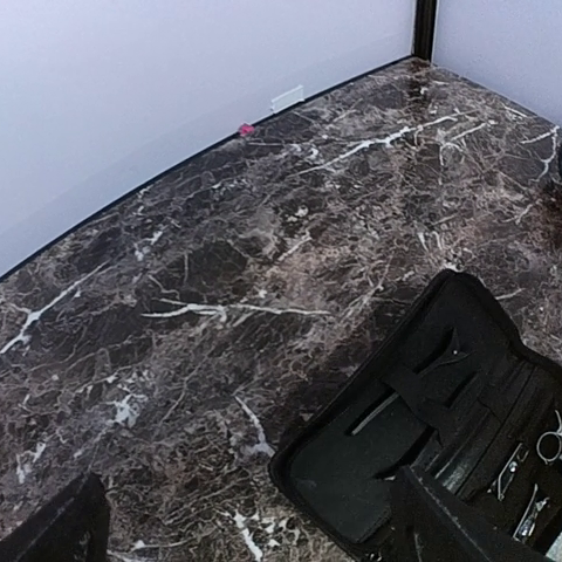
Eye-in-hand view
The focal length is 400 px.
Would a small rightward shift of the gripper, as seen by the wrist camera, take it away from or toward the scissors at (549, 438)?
Toward.

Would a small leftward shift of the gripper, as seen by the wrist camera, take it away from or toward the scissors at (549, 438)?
Away from.

